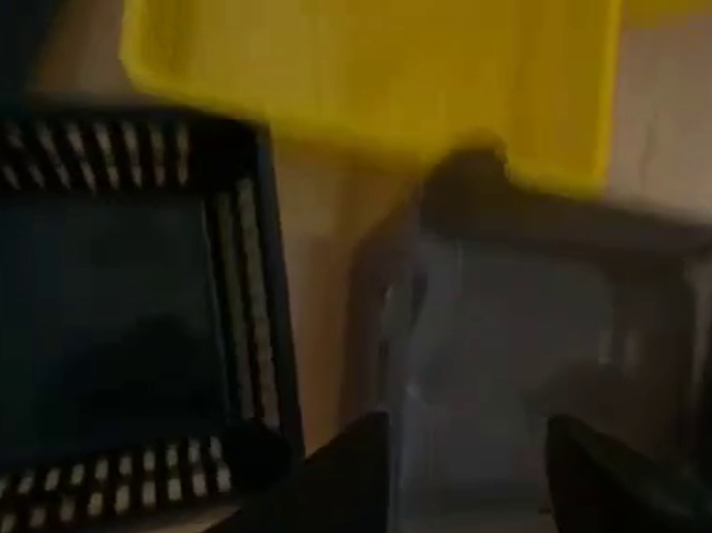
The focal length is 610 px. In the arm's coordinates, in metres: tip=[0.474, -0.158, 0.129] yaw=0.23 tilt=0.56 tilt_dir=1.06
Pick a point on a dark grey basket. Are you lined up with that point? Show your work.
Dark grey basket: pixel (541, 375)
Spot straight below the gripper: (321, 409)
Offset right in the picture ~ 0.097 m
Offset up in the picture ~ 0.012 m
Picture right, in the arm's axes = (cos(yaw), sin(yaw)) = (cos(0.23), sin(0.23)) = (0.974, 0.228)
Picture up, in the arm's axes = (-sin(yaw), cos(yaw)) = (-0.228, 0.974)
Move = offset right * picture right + offset up * picture up = 0.097 * (0.974, 0.228) + 0.012 * (-0.228, 0.974) = (0.092, 0.034) m
New position = tip + move = (0.474, -0.158) + (0.092, 0.034) = (0.566, -0.124) m
Length of the move = sqrt(0.092**2 + 0.034**2) = 0.098 m
Lined up (within 0.02 m)? 0.098 >= 0.02, so no
